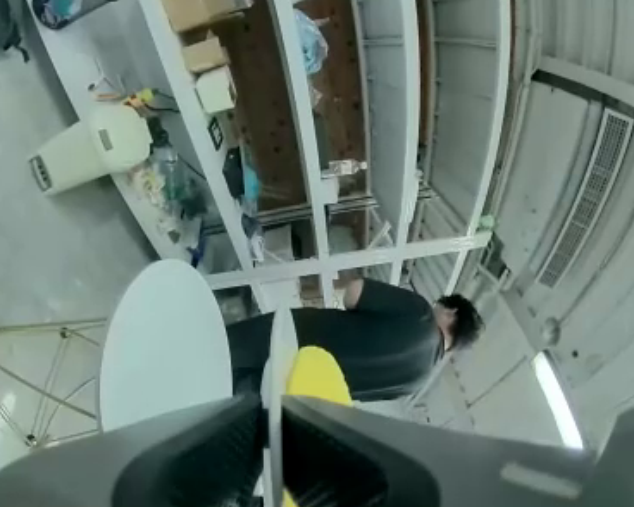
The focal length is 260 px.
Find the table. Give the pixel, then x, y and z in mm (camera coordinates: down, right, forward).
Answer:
[161,350], at (177, -272, 390)

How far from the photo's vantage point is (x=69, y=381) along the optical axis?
58.9cm

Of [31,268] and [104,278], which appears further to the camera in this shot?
[104,278]

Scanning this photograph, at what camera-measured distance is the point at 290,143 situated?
153.0 centimetres

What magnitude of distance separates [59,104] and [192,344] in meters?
1.15

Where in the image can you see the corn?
(319, 376)

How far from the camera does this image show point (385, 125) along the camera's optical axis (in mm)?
1247

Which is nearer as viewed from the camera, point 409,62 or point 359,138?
point 409,62

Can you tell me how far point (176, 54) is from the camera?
68.7 centimetres

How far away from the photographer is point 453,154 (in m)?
1.39

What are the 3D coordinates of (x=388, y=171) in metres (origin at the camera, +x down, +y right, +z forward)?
(-0.418, 0.375, 1.335)

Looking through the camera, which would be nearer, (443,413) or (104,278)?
(104,278)

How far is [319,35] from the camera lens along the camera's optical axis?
28.61 inches

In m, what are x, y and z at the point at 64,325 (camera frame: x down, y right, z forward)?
(0.258, -0.877, 0.630)

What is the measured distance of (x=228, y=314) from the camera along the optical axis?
157.9 centimetres

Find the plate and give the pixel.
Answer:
(283, 350)

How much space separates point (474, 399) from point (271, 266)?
3113 millimetres

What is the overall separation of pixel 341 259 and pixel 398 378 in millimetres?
645

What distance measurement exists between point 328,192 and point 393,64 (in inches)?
23.90

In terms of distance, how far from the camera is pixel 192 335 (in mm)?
508
